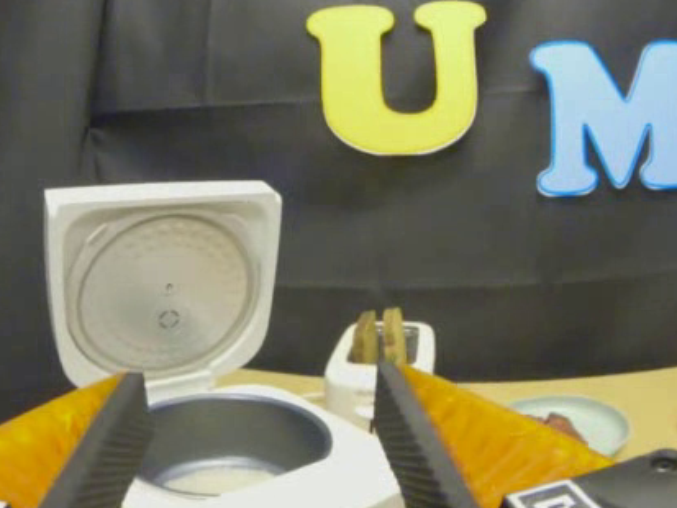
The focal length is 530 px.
Comparing the pot near (228, 448) and pixel (584, 79), the smaller distance from the camera belongs to the pot near (228, 448).
The z-distance from the camera to pixel (99, 48) is one hundred twelve centimetres.
Straight-line distance, the pot near (228, 448) to pixel (246, 213): thirty-four centimetres.
The direct distance between pixel (2, 164) and pixel (112, 33) works out to forty-nine centimetres.
